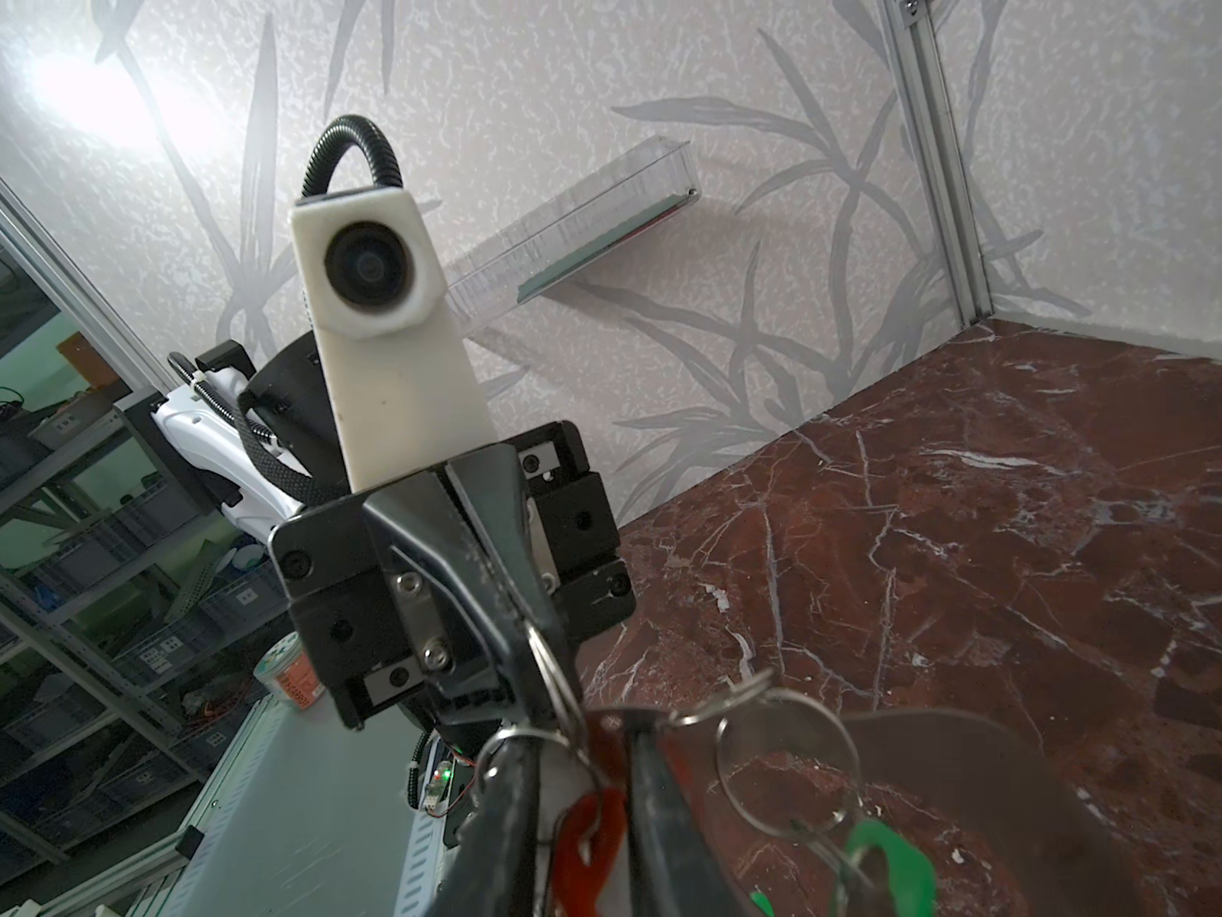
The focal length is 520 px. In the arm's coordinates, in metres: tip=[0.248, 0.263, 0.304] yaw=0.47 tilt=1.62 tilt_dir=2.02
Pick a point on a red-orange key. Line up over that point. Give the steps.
Red-orange key: pixel (586, 844)
Going straight down, the gripper lands at: (569, 757)
Error right in the picture ~ 0.000 m
Error up in the picture ~ -0.013 m
Picture right, in the arm's axes = (cos(yaw), sin(yaw)) = (cos(0.47), sin(0.47)) = (0.892, 0.453)
Picture up, in the arm's axes = (-sin(yaw), cos(yaw)) = (-0.453, 0.892)
Move = error right * picture right + error up * picture up = 0.000 * (0.892, 0.453) + (-0.013) * (-0.453, 0.892) = (0.006, -0.012) m
Target = tip + move = (0.248, 0.263) + (0.006, -0.012) = (0.254, 0.251) m
Distance to move = sqrt(0.006**2 + (-0.012)**2) = 0.013 m
Lined up before the move (within 0.02 m)? 0.013 < 0.02, so yes
